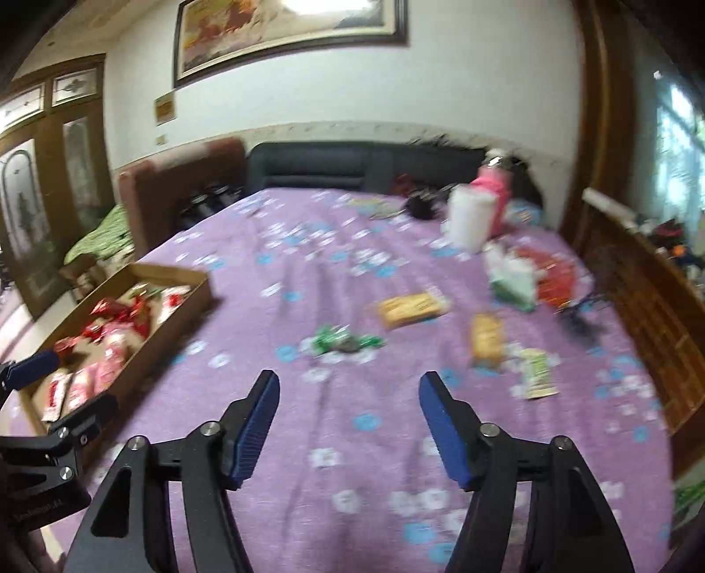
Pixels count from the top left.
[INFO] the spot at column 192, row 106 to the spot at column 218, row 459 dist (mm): 2554
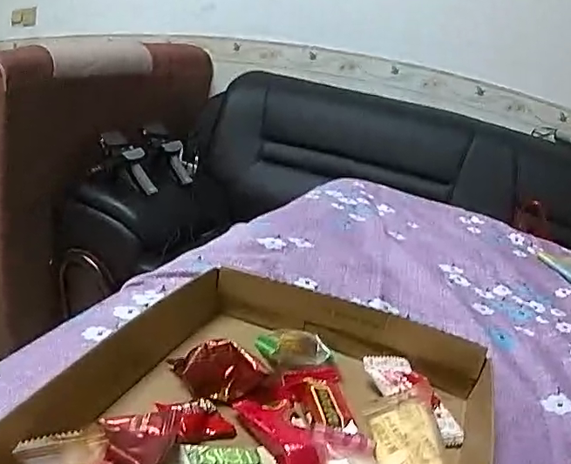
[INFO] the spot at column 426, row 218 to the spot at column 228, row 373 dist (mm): 532
